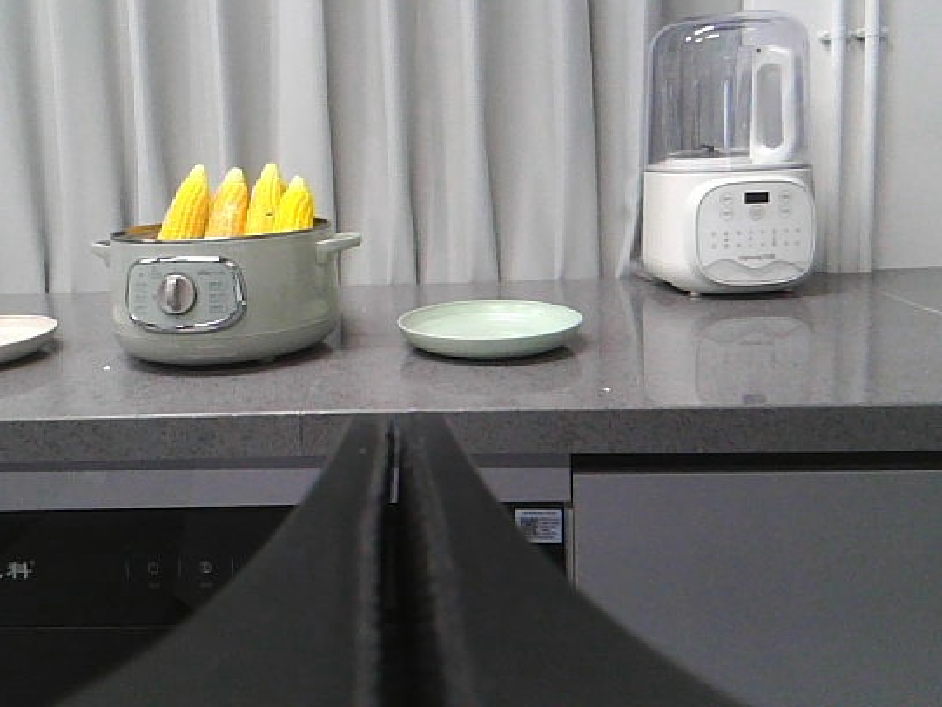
(1) Wider than 4 inches? I mean the white blender.
Solution: yes
(2) Depth estimate for the white blender, please.
Solution: 43.3 inches
(3) What is the real-world size of the white blender at its longest?
Solution: 14.0 inches
